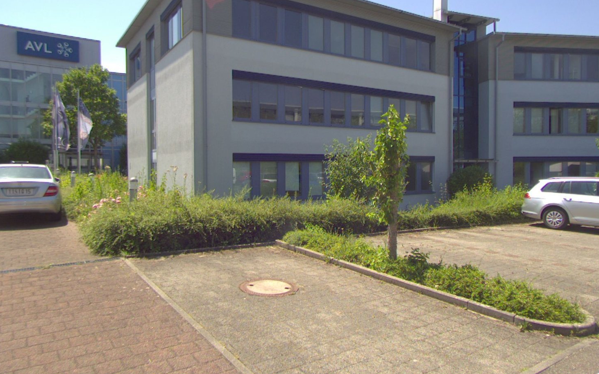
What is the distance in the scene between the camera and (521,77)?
24708 mm

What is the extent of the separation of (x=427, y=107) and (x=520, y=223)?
37.3ft

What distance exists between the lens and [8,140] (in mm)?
39454

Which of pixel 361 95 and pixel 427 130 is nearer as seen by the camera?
pixel 361 95

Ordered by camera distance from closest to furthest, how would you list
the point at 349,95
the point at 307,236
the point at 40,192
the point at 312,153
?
the point at 307,236 → the point at 40,192 → the point at 312,153 → the point at 349,95

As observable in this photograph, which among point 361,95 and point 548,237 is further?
point 361,95

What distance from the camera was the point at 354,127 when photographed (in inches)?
763

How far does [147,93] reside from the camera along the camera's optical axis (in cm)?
2133

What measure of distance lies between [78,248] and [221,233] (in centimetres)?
245

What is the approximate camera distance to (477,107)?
25.4m

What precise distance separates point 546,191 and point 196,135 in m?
11.6

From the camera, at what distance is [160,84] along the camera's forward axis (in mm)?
18938

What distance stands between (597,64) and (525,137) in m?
6.62

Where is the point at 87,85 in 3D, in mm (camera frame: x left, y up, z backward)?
(19422, 8983, -36171)

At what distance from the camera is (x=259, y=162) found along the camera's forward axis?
16918 mm

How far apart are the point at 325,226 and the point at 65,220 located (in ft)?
22.0

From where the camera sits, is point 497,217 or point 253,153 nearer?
point 497,217

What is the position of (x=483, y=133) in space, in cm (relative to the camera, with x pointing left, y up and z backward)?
(-1121, 314, -2530)

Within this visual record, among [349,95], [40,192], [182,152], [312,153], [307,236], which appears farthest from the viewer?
[349,95]

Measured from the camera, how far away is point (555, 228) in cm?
1165

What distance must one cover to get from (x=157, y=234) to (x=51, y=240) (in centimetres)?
245

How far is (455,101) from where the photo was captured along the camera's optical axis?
23.5 meters

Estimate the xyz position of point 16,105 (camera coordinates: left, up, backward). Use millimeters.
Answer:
(28745, 7950, -39730)
